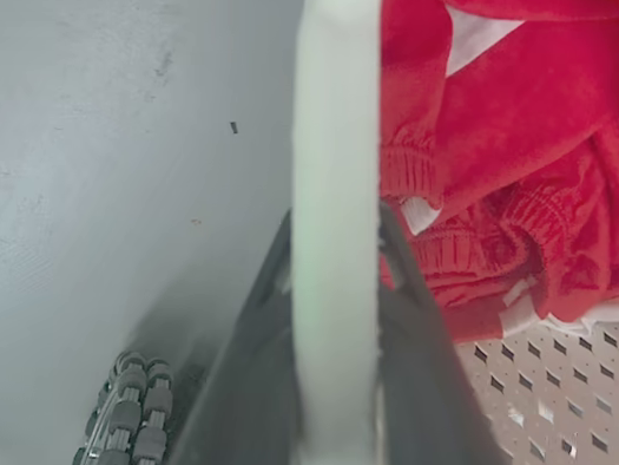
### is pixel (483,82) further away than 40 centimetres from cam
No

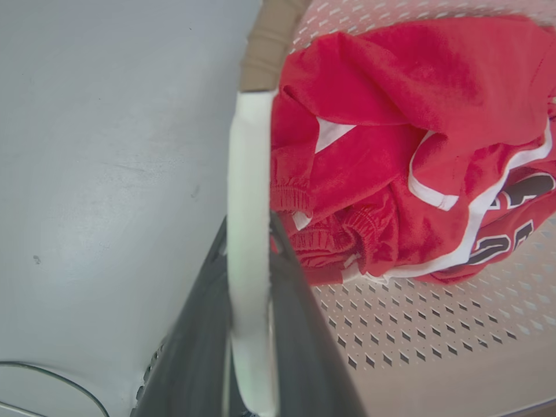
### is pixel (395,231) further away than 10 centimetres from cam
Yes

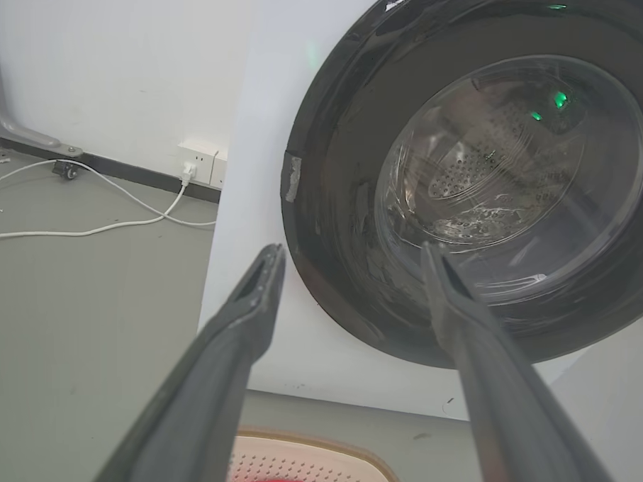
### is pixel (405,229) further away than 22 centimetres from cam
Yes

